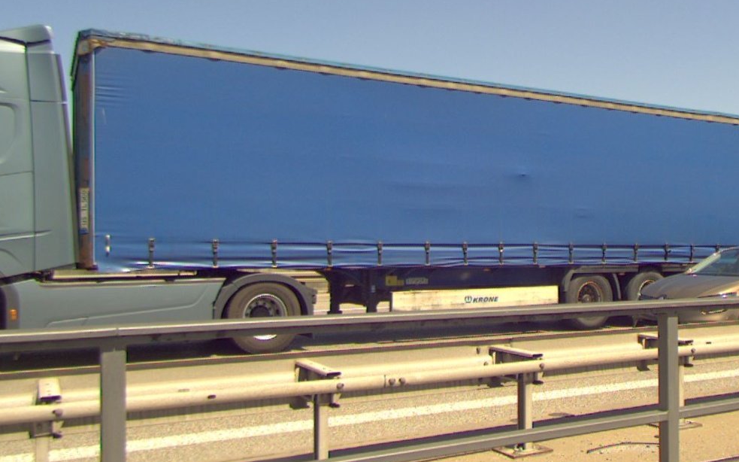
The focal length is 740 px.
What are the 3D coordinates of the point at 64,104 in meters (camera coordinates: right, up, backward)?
(-3.63, 1.47, -9.54)

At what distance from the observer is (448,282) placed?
1377 cm

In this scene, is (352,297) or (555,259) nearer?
(352,297)

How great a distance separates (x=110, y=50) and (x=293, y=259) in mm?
3474

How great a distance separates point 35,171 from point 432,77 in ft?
18.1

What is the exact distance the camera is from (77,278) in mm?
9514

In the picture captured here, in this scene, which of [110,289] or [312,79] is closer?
[110,289]

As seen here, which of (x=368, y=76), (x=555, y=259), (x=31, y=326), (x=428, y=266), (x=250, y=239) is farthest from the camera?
(x=428, y=266)

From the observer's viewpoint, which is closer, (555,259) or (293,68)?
(293,68)

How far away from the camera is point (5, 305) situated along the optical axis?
966 centimetres

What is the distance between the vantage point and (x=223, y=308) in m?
10.1

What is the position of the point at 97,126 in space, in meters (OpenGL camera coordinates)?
(-3.43, 1.28, -10.04)

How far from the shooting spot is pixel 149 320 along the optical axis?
9891 mm

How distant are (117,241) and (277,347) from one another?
2.42 metres

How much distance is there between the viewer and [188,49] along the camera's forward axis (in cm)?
1014

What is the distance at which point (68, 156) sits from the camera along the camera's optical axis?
9.54m

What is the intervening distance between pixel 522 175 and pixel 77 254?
6.63 m

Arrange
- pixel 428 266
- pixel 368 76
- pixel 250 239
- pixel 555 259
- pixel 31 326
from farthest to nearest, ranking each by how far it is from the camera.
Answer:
1. pixel 428 266
2. pixel 555 259
3. pixel 368 76
4. pixel 250 239
5. pixel 31 326

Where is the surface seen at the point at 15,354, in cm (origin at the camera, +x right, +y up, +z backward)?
(-451, -152, -1034)

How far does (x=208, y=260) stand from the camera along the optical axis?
10127mm

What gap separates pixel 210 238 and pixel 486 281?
476cm

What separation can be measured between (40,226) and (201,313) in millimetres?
2113

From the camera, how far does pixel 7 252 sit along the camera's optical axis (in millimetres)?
9571
